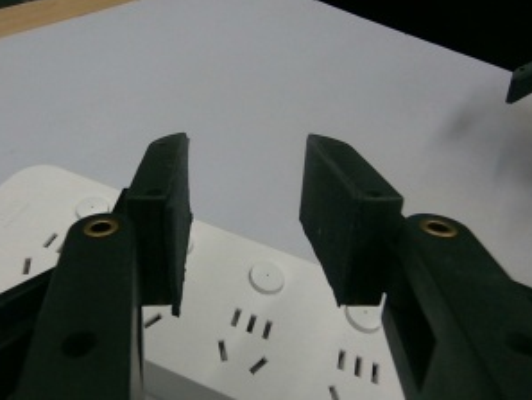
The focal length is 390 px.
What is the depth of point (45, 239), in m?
0.165
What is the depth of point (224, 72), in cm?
35.3
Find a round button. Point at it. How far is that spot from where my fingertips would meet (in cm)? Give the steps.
Where the fingertips would meet: pixel (237, 168), depth ≈ 10.8 cm
Round button: pixel (266, 275), depth ≈ 16.7 cm
Forward = object depth - fingertip depth = 16.7 - 10.8 = 5.9 cm
Right of the fingertips ≈ 1.5 cm
Down from the fingertips ≈ 4.3 cm
Straight-line distance = √(forward² + right² + down²) = √(5.9² + 1.5² + 4.3²) = 7.5 cm
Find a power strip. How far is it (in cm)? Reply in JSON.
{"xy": [264, 341], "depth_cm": 14.8}
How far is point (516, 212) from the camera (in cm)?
26.7
